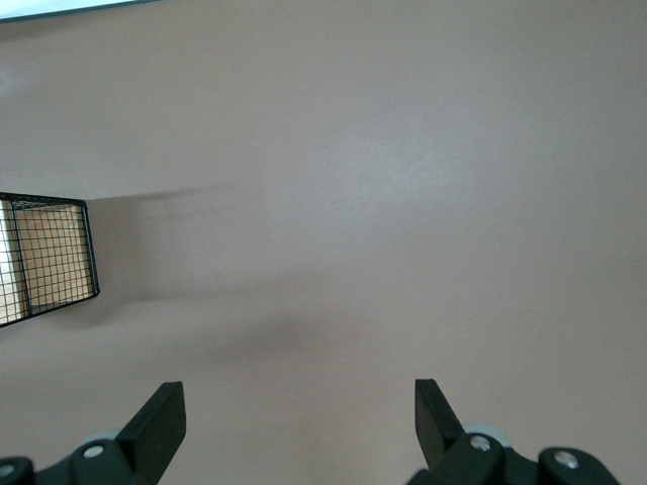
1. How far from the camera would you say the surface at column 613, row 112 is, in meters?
About 0.60 m
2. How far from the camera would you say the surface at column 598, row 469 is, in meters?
About 0.09 m
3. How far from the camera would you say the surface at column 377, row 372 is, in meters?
About 0.64 m
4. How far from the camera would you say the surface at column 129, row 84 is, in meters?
About 0.62 m
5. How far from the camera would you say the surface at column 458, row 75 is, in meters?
About 0.60 m
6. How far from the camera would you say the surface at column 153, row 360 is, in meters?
About 0.64 m
